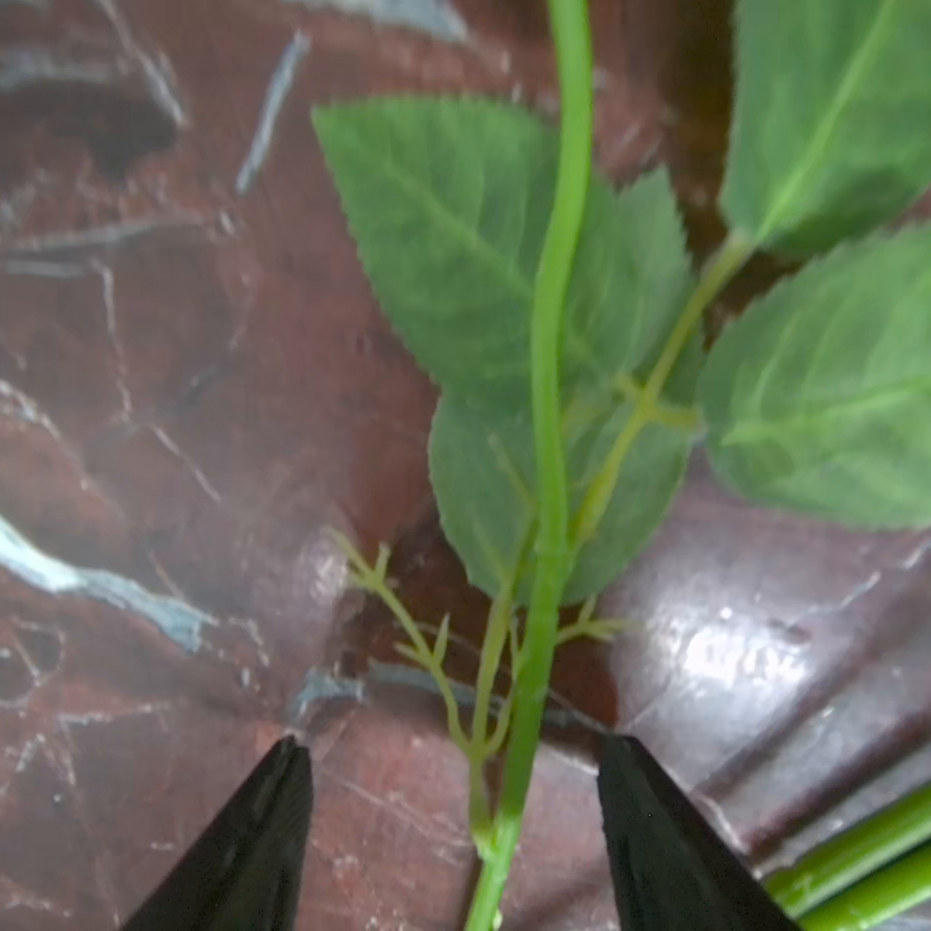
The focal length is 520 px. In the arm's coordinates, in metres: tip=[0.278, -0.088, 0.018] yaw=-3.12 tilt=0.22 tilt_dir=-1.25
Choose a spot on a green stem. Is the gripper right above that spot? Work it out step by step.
Green stem: pixel (549, 450)
Spot straight below the gripper: (457, 729)
Error right in the image ≈ 0.015 m
Error up in the image ≈ 0.055 m
Image right, in the arm's axes = (cos(yaw), sin(yaw)) = (cos(-3.12), sin(-3.12)) = (-1.000, -0.022)
Image up, in the arm's axes = (-sin(yaw), cos(yaw)) = (0.022, -1.000)
Move = error right × image right + error up × image up = 0.015 × (-1.000, -0.022) + 0.055 × (0.022, -1.000) = (-0.014, -0.055) m
New position = tip + move = (0.278, -0.088) + (-0.014, -0.055) = (0.264, -0.143) m
Length of the move = √((-0.014)² + (-0.055)²) = 0.057 m
Lined up (within 0.02 m)? 0.057 ≥ 0.02, so no
